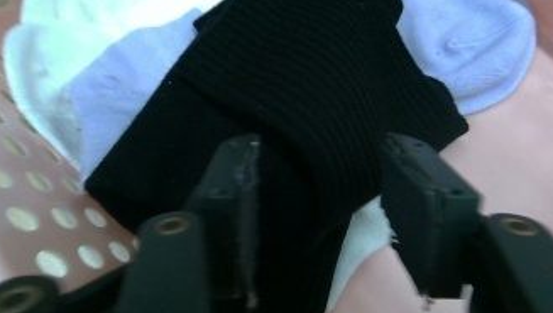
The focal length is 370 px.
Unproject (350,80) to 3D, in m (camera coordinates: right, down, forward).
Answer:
(0.026, -0.027, 0.129)

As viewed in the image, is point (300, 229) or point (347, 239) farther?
point (347, 239)

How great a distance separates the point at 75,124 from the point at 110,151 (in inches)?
1.43

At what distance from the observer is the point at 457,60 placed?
0.158 m

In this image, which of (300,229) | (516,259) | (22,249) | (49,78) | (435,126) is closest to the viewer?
(516,259)

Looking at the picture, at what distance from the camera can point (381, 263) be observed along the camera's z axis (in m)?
0.150

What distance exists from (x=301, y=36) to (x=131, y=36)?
85 millimetres

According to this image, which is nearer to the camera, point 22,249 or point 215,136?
point 22,249

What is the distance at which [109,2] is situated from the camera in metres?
0.180

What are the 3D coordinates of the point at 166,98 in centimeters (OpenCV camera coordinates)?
(-3.9, -2.1, 13.2)

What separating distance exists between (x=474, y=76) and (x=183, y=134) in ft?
0.407

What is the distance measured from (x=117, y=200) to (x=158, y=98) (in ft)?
0.126

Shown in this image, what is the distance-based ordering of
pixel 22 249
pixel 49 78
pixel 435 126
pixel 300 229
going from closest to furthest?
pixel 22 249 < pixel 300 229 < pixel 435 126 < pixel 49 78

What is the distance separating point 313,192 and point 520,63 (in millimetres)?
113

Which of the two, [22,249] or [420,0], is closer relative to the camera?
[22,249]

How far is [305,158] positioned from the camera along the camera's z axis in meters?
0.112

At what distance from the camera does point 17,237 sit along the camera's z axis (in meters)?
0.093

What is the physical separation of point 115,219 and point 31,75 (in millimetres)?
79

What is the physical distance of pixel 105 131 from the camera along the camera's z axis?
0.453 ft

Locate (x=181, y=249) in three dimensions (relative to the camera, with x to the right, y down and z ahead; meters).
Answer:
(-0.016, 0.016, 0.063)

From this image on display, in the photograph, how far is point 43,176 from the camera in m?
0.121

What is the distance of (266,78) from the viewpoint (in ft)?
0.408

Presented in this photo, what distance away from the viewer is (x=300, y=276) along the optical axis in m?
0.125
